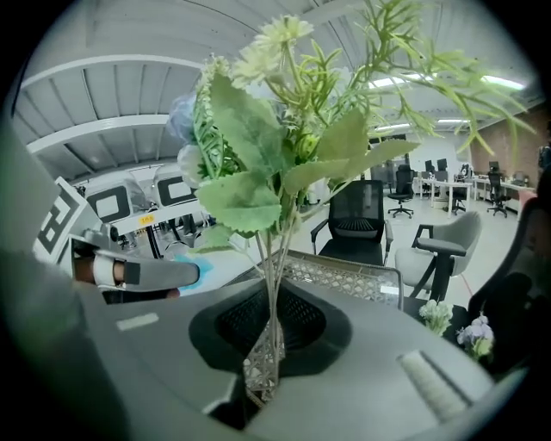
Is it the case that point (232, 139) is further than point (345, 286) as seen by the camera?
No

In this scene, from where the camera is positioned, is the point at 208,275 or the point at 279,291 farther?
the point at 208,275

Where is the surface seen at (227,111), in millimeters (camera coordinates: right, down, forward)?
(-31, -67, 68)

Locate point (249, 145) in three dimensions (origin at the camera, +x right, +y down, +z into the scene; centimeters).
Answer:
(-1.7, -4.6, 7.7)

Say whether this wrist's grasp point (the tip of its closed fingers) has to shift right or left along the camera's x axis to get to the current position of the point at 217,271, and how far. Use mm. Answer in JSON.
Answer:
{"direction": "left", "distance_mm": 328}

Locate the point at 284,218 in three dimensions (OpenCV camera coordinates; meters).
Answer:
(0.006, 0.002, 0.090)

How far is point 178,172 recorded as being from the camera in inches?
23.48

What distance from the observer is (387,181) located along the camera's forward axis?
3.386 m

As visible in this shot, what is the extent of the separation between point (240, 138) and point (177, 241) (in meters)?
1.315

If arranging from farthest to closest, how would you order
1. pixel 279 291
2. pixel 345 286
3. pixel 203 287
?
pixel 203 287 → pixel 345 286 → pixel 279 291

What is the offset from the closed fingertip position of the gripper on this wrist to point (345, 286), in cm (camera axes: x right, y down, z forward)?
(25.6, 20.0, 29.5)

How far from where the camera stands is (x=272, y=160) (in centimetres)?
8.2

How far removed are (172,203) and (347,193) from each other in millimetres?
1294

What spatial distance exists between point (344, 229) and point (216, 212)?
1209mm

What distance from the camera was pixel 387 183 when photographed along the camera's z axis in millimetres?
3399

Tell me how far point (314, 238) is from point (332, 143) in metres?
0.930

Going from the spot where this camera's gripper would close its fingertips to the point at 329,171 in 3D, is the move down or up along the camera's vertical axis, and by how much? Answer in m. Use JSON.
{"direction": "up", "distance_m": 0.081}

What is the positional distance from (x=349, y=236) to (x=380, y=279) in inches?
30.33

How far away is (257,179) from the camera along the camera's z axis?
0.264 ft

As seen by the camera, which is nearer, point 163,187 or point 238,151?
point 238,151

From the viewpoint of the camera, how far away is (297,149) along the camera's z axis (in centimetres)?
8.4

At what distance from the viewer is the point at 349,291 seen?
0.375 metres

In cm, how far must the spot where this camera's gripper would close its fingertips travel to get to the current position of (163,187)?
77.1

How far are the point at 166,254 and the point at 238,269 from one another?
0.757 m

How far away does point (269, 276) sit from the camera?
0.320 feet

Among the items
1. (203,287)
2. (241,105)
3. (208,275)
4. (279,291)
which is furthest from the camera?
(208,275)

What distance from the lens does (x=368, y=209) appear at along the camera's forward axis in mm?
945
